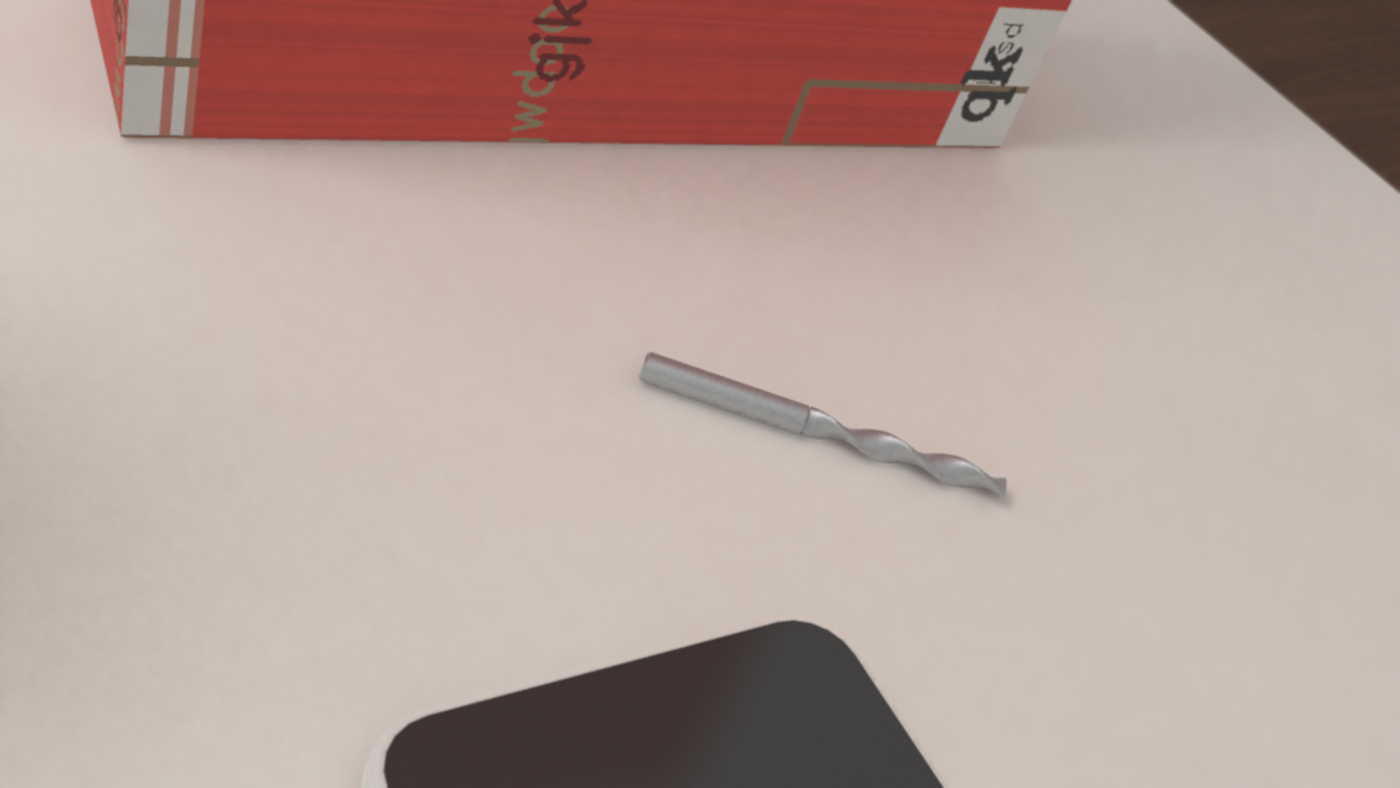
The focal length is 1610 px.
Is the point at [442, 751] or is the point at [532, 609] the farther one from the camera? Reply in plain English.
Depth comparison of the point at [442, 751] and the point at [532, 609]: the farther is the point at [532, 609].
The point at [1138, 21]: how much farther than the point at [790, 769]? Reply in plain English.
The distance from the camera to the point at [1138, 21] exceeds that to the point at [790, 769] by 232 millimetres.
For this image, is the camera closer to the point at [800, 71] or not, when compared with the point at [179, 712]?
no
What's the distance between the point at [800, 71] and the point at [179, 712]? Reply in plain English.
The direct distance between the point at [800, 71] and the point at [179, 712] works out to 189 millimetres.
